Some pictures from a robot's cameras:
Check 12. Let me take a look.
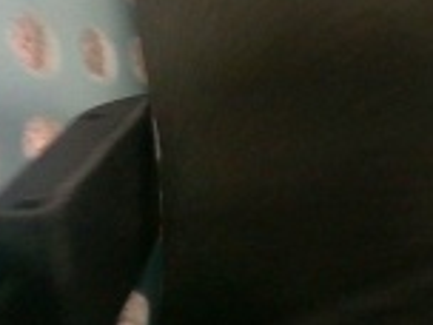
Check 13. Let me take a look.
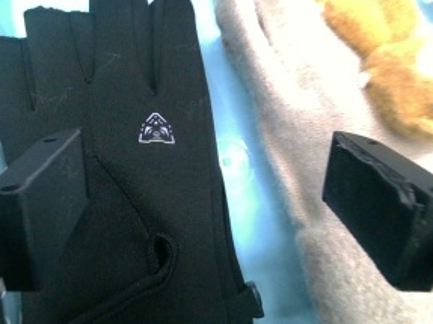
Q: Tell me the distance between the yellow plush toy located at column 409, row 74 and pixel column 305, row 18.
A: That's roughly 4.8 centimeters.
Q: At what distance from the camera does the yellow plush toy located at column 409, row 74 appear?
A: Approximately 12.2 centimeters.
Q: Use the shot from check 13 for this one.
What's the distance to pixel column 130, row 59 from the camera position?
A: 14.2 centimeters from the camera.
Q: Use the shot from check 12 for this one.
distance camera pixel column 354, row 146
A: 9.2 centimeters or so.
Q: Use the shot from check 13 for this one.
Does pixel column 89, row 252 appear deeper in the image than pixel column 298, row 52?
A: Nope
